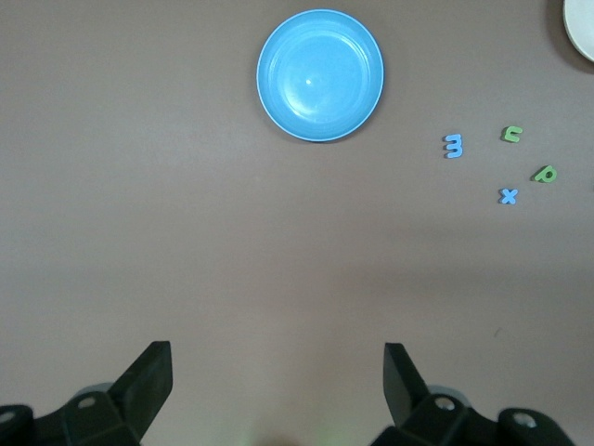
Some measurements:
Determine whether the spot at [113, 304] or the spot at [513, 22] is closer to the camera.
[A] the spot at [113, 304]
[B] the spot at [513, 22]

B

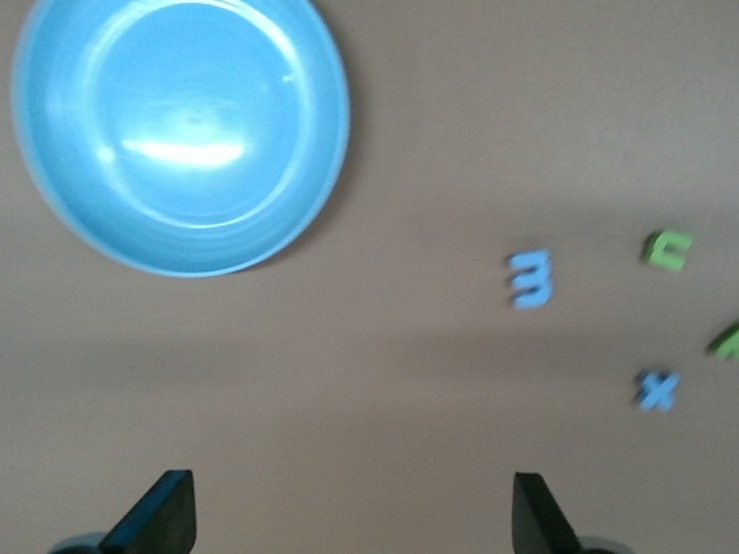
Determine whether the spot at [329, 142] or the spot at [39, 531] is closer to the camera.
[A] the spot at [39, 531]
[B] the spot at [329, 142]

B

